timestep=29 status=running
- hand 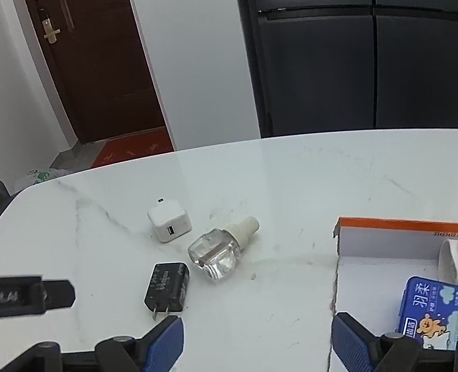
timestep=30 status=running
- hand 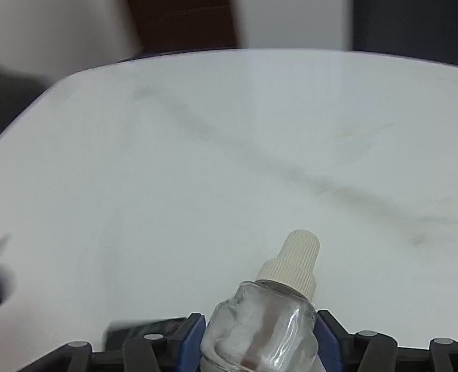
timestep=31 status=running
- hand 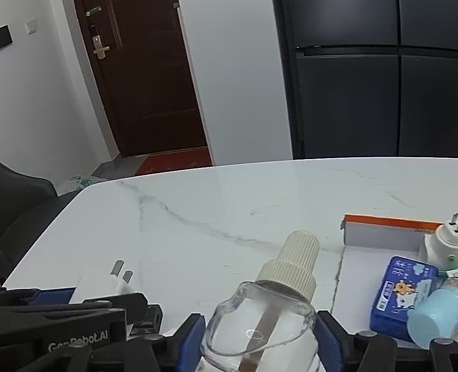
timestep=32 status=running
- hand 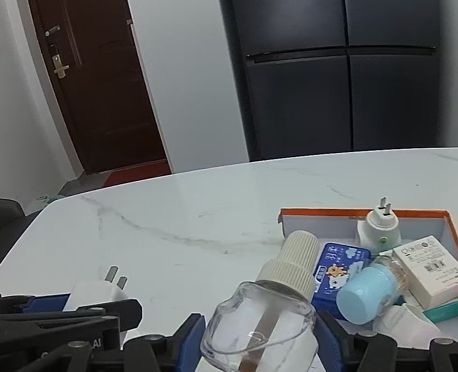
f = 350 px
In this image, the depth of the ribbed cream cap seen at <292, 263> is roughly 137 mm.
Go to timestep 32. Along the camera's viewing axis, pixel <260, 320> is 119 mm out.
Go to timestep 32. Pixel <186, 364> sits 96 mm from the camera.
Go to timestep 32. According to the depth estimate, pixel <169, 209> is 616 mm from the camera.
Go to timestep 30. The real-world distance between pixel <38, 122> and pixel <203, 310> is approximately 339 mm.
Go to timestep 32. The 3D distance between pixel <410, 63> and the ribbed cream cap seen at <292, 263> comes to 1407 mm.
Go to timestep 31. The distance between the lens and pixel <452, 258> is 324 mm.
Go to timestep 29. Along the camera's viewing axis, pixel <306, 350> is 253 mm out.
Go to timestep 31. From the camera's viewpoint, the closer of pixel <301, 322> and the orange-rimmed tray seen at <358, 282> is pixel <301, 322>.
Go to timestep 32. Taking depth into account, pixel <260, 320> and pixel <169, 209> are 511 mm apart.
